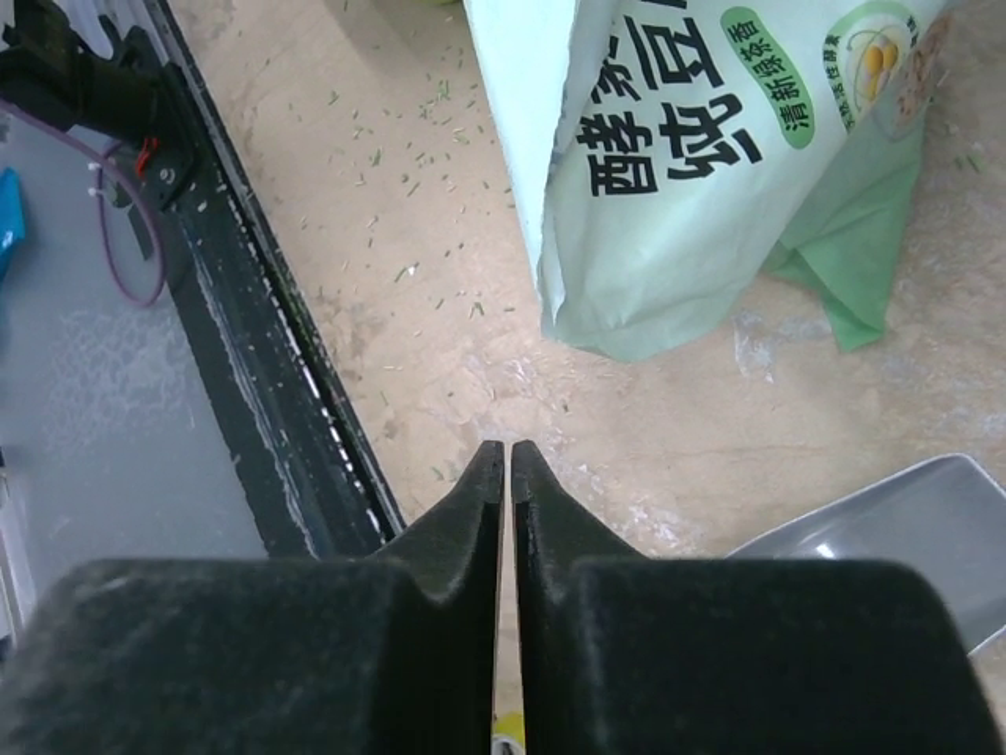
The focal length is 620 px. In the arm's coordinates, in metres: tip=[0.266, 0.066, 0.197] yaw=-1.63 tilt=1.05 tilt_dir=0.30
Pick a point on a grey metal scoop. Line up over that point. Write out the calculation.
Grey metal scoop: pixel (934, 518)
Spot straight below the gripper: (711, 434)
Offset right in the picture ≈ 0.092 m
Offset up in the picture ≈ -0.032 m
Picture right, in the arm's axes = (cos(yaw), sin(yaw)) = (cos(-1.63), sin(-1.63)) = (-0.059, -0.998)
Picture up, in the arm's axes = (-sin(yaw), cos(yaw)) = (0.998, -0.059)
Move = offset right × picture right + offset up × picture up = 0.092 × (-0.059, -0.998) + (-0.032) × (0.998, -0.059) = (-0.037, -0.090) m
Target = tip + move = (0.266, 0.066) + (-0.037, -0.090) = (0.229, -0.024) m
Length of the move = √((-0.037)² + (-0.090)²) = 0.097 m
Lined up already (within 0.02 m)? 0.097 ≥ 0.02, so no
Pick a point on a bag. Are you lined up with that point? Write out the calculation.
Bag: pixel (676, 132)
Spot straight below the gripper: (711, 434)
Offset right in the picture ≈ 0.031 m, ignoring height (the point only appears left of the landing spot because of the viewpoint)
Offset up in the picture ≈ 0.088 m
Picture right, in the arm's axes = (cos(yaw), sin(yaw)) = (cos(-1.63), sin(-1.63)) = (-0.059, -0.998)
Picture up, in the arm's axes = (-sin(yaw), cos(yaw)) = (0.998, -0.059)
Move = offset right × picture right + offset up × picture up = 0.031 × (-0.059, -0.998) + 0.088 × (0.998, -0.059) = (0.086, -0.036) m
Target = tip + move = (0.266, 0.066) + (0.086, -0.036) = (0.352, 0.030) m
Length of the move = √(0.086² + (-0.036)²) = 0.093 m
Lined up (within 0.02 m)? 0.093 ≥ 0.02, so no
